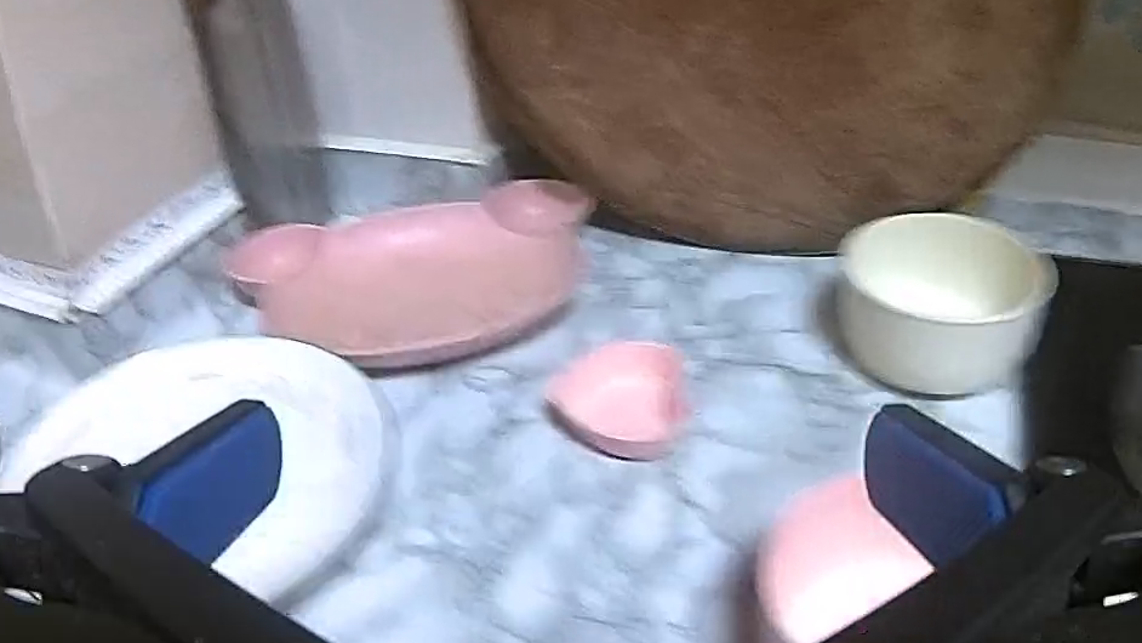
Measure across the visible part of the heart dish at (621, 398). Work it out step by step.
True size ≈ 6.9 cm
Edge pixels: (546, 400), (685, 400)
Size in pixels = 685 − 546 = 139 px
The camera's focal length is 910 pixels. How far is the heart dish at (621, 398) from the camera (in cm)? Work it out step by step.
Distance = focal length × true size / size in pixels = 910 × 6.9 / 139 = 45.2 cm
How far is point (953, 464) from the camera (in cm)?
10.4
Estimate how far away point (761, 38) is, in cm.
50.5
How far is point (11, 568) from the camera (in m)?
0.07
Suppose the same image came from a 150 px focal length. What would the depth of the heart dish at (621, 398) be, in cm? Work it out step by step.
Distance = focal length × true size / size in pixels = 150 × 6.9 / 139 = 7.4 cm
